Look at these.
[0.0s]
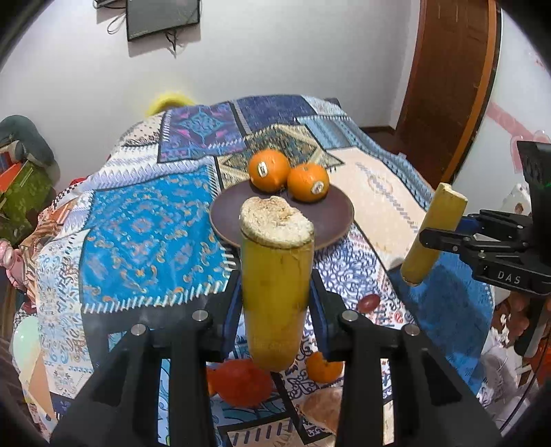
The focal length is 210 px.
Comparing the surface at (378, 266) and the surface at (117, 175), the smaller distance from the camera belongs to the surface at (378, 266).
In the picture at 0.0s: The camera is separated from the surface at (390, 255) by 10.0 in.
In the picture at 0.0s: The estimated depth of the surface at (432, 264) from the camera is 6.5 in.
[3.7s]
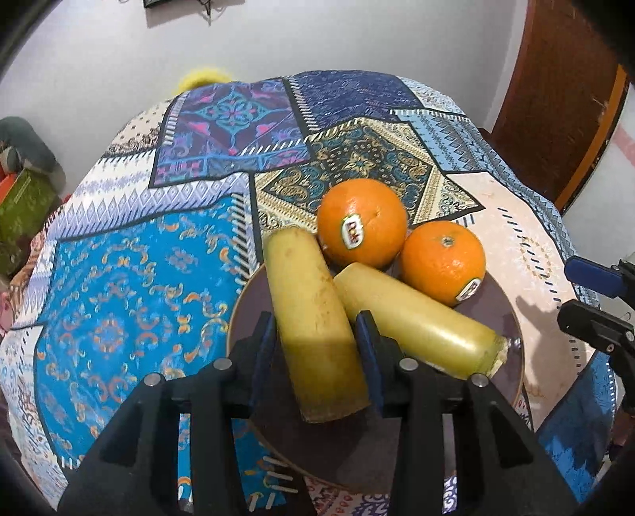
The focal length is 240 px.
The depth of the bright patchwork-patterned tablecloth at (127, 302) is 5.8 in.
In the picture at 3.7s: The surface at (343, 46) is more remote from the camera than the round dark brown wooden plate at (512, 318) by 27.6 in.
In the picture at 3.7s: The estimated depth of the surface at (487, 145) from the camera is 12.4 in.
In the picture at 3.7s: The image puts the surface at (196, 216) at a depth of 8.4 in.
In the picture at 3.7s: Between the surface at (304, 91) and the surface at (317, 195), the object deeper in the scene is the surface at (304, 91).
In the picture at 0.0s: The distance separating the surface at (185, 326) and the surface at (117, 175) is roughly 16.2 in.
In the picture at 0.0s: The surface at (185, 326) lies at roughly 2.6 in from the camera.
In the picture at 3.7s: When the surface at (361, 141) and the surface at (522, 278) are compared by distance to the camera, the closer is the surface at (522, 278).
